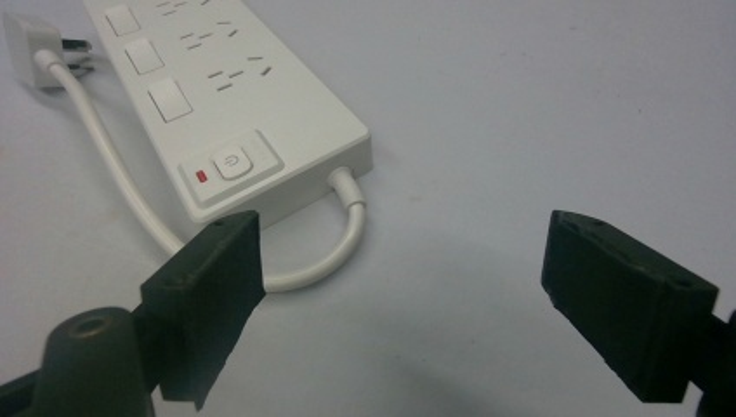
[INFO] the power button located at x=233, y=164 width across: 11 millimeters.
